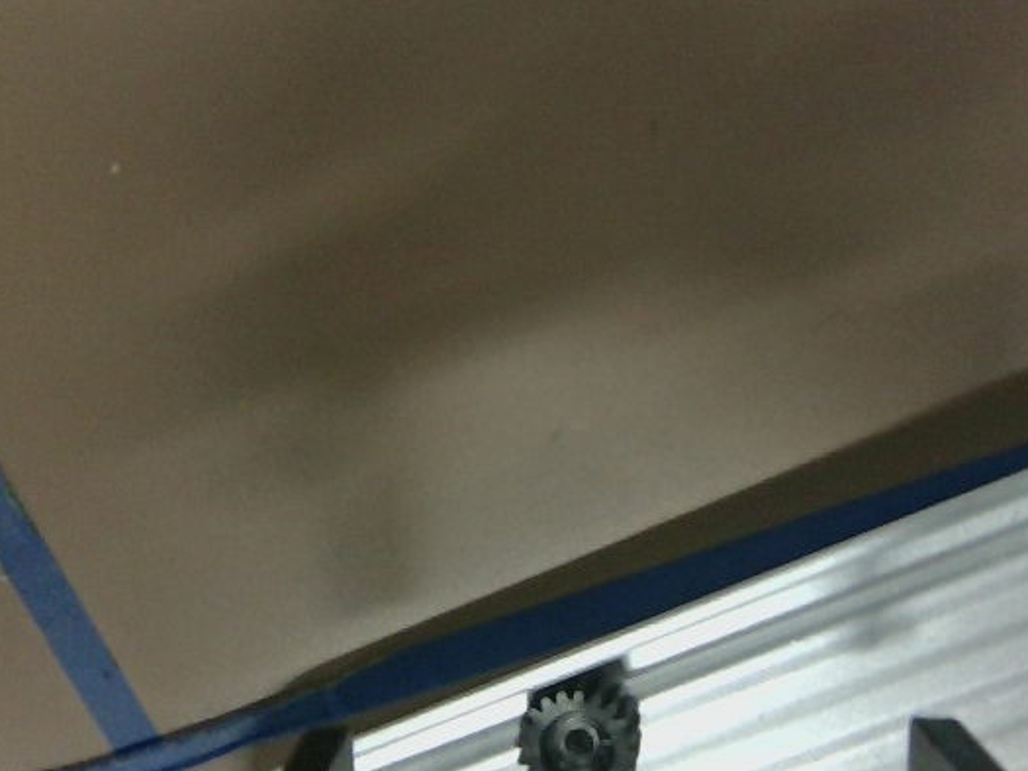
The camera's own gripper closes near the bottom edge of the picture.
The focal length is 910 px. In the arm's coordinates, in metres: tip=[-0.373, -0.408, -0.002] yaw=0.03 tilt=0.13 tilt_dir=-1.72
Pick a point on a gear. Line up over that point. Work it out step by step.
Gear: at (578, 740)
Going straight down, the gripper lands at: (625, 743)
Gap right in the image: about -0.008 m
Gap up in the image: about -0.002 m
Image right, in the arm's axes = (cos(yaw), sin(yaw)) = (cos(0.03), sin(0.03)) = (1.000, 0.030)
Image up, in the arm's axes = (-sin(yaw), cos(yaw)) = (-0.030, 1.000)
Move = gap right * image right + gap up * image up = -0.008 * (1.000, 0.030) + (-0.002) * (-0.030, 1.000) = (-0.008, -0.002) m
New position = tip + move = (-0.373, -0.408) + (-0.008, -0.002) = (-0.381, -0.410) m
Distance to move = sqrt((-0.008)^2 + (-0.002)^2) = 0.008 m
Lined up before the move (within 0.02 m)? 0.008 < 0.02, so yes
